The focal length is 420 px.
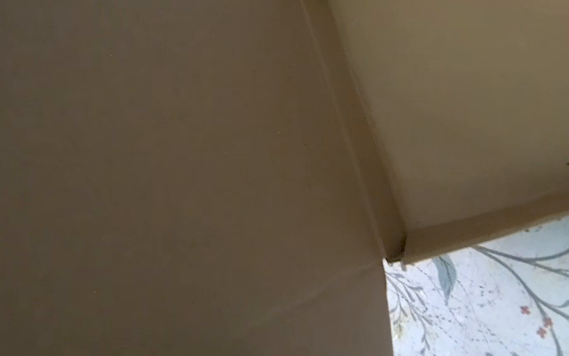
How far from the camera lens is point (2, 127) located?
0.224 feet

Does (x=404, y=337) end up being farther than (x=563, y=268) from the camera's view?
Yes

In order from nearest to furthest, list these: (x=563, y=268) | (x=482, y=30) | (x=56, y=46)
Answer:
1. (x=56, y=46)
2. (x=563, y=268)
3. (x=482, y=30)

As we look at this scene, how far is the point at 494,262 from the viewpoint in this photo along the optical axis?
0.195m

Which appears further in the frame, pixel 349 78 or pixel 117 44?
pixel 349 78

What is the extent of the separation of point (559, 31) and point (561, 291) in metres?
0.115

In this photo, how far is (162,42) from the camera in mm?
103

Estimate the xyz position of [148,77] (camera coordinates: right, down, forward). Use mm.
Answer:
(-31, -22, 97)

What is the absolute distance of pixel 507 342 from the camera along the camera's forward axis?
7.50 inches

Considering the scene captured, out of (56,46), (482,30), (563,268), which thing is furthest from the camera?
(482,30)

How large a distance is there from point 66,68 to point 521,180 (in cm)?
19.3

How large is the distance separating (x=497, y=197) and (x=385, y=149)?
0.196ft

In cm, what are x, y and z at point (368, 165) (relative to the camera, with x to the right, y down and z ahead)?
(4.2, -0.6, 20.6)

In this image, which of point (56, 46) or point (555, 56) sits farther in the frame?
point (555, 56)

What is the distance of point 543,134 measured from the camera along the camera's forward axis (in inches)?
7.53

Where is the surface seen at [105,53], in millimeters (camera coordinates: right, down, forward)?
(-36, -24, 87)

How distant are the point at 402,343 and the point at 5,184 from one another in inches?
7.47

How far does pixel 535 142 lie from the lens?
192 millimetres

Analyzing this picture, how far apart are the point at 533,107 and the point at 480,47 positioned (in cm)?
3.9

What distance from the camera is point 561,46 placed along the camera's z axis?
19.1cm

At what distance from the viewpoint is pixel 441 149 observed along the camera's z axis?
21.0 cm

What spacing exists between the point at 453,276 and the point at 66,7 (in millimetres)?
189

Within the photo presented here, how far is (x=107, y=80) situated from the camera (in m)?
0.086
